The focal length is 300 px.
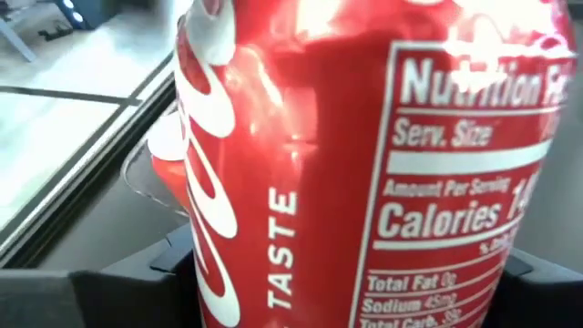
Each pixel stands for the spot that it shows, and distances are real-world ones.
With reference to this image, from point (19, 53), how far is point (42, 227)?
309.1 centimetres

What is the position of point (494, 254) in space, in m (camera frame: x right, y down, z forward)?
(0.036, 0.016, 0.053)

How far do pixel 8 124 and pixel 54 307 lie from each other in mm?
2602

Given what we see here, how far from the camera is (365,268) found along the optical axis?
48 millimetres

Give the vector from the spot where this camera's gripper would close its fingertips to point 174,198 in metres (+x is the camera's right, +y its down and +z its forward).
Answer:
(-0.110, 0.007, 0.135)

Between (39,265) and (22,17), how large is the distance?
3.087 metres

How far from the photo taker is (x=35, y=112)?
1924 millimetres

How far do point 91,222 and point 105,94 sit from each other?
1.964 metres

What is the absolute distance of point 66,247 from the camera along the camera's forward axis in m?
0.322

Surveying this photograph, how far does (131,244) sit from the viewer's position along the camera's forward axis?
314 millimetres

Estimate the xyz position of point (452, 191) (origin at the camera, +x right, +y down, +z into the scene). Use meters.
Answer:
(0.024, 0.004, 0.045)

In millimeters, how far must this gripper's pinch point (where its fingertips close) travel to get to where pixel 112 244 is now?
301

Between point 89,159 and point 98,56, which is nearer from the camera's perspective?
point 89,159

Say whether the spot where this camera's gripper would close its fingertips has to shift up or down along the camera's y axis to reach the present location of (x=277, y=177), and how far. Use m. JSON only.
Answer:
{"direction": "up", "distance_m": 0.017}

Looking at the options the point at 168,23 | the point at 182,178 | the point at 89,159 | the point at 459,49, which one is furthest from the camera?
the point at 168,23

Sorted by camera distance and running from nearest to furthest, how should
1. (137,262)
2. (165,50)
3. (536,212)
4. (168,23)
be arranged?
(137,262), (536,212), (165,50), (168,23)

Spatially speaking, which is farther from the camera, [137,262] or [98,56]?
[98,56]

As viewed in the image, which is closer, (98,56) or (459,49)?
(459,49)

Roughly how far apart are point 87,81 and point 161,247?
253.0 centimetres

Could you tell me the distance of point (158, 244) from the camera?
0.071 meters

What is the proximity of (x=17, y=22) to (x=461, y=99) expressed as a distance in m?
3.402

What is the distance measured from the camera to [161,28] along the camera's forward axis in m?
2.440

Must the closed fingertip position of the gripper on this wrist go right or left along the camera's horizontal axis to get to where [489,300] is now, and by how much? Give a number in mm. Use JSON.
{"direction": "right", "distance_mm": 30}

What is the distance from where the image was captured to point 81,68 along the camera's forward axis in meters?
2.188

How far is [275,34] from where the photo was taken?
4.2cm

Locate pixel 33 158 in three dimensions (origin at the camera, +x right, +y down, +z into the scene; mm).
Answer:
(-1479, -48, 1654)

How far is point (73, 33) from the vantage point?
8.535 feet
